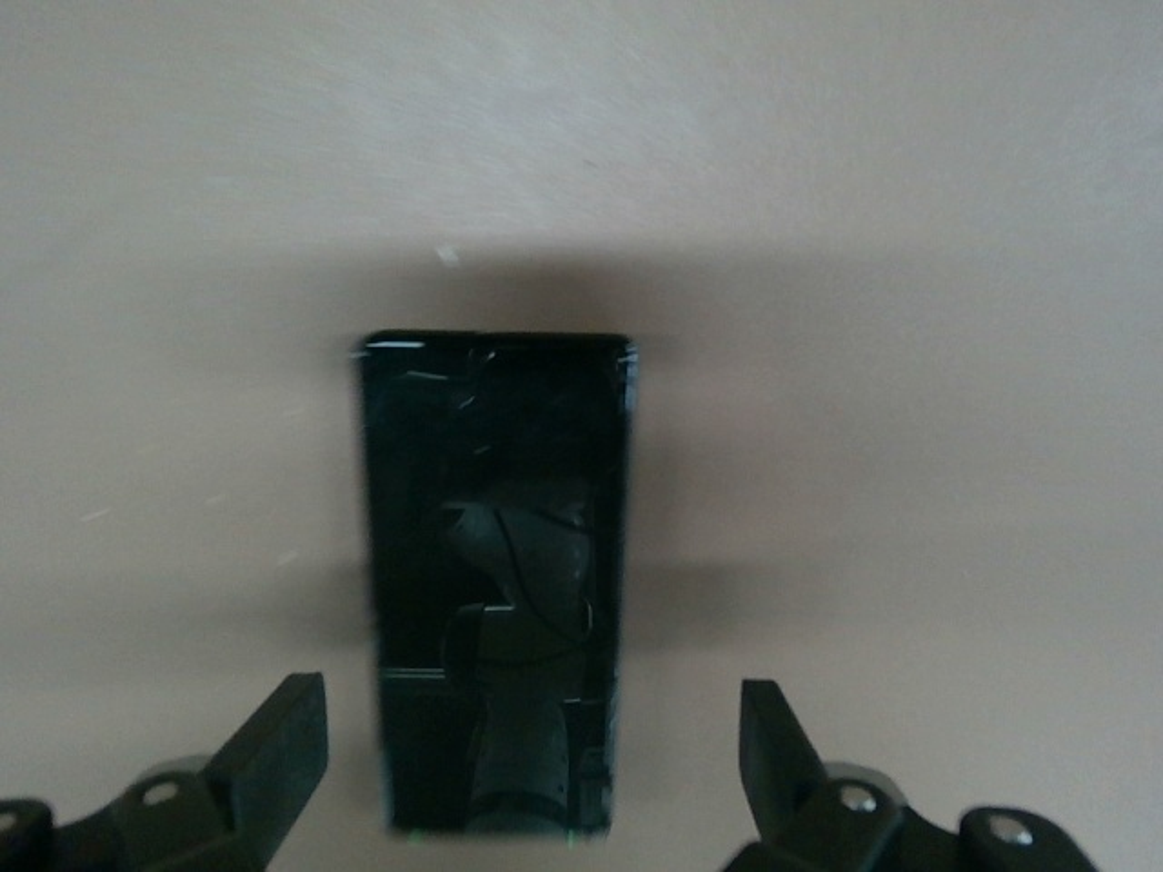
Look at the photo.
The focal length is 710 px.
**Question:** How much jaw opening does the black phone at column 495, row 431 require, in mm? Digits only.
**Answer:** 64

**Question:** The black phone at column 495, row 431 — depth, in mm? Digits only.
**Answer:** 168

